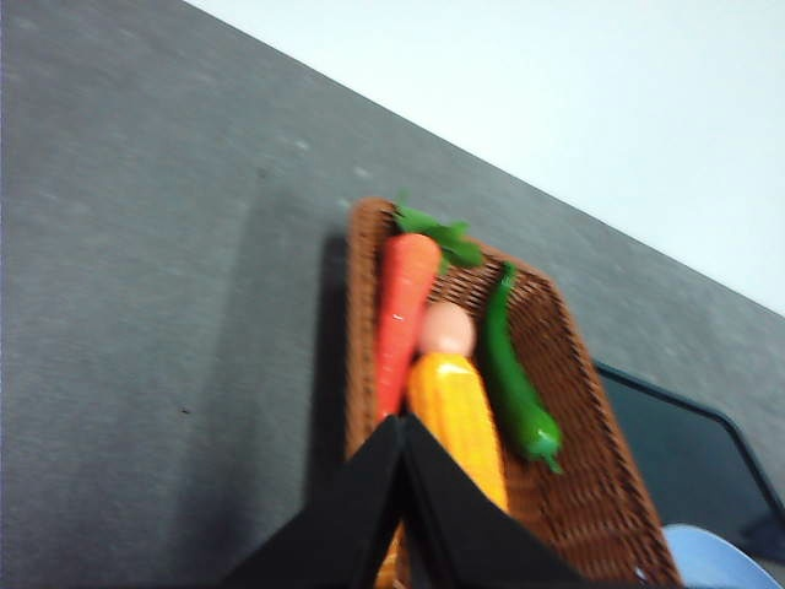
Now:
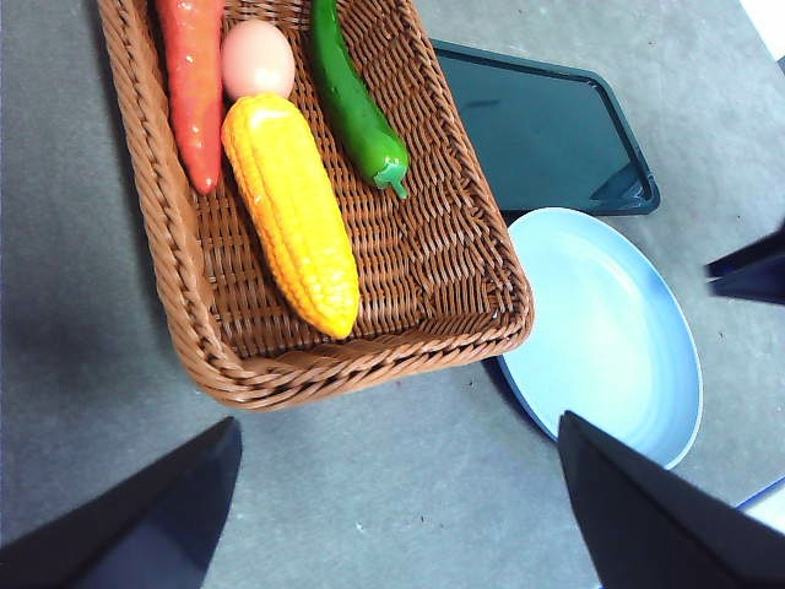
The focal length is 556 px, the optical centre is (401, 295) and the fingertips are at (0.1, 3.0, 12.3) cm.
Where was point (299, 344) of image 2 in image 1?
out of view
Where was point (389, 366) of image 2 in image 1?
out of view
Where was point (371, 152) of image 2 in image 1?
[525, 422]
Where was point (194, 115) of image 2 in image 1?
[390, 359]
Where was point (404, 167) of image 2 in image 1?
[556, 443]
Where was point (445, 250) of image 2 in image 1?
[591, 539]
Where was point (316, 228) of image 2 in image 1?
[481, 474]
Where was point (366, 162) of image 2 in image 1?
[519, 430]
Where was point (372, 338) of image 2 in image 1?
out of view
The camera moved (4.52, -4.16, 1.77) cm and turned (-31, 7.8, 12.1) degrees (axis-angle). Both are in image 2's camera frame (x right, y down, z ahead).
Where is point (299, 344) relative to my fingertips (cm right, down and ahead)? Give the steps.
In image 1: out of view, so can't triangulate
Depth ≈ 30.1 cm
Right of the camera = (x - centre x) * depth / focal length = (299 - 401) * 30.1 / 556 = -5.5 cm
Down from the camera = (y - centre y) * depth / focal length = (344 - 295) * 30.1 / 556 = 2.7 cm
Offset = (right, down, depth) - fingertips = (-5.5, 2.7, 30.1) - (0.1, 3.0, 12.3) = (-5.6, -0.3, 17.8) cm
Between the fingers? no
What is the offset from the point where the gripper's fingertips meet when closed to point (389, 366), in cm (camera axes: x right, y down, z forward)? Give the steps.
In image 1: out of view, so can't triangulate
Depth ≈ 25.7 cm
Right of the camera = (x - centre x) * depth / focal length = (389 - 401) * 25.7 / 556 = -0.6 cm
Down from the camera = (y - centre y) * depth / focal length = (366 - 295) * 25.7 / 556 = 3.3 cm
Offset = (right, down, depth) - fingertips = (-0.6, 3.3, 25.7) - (0.1, 3.0, 12.3) = (-0.7, 0.3, 13.4) cm
Between the fingers? no
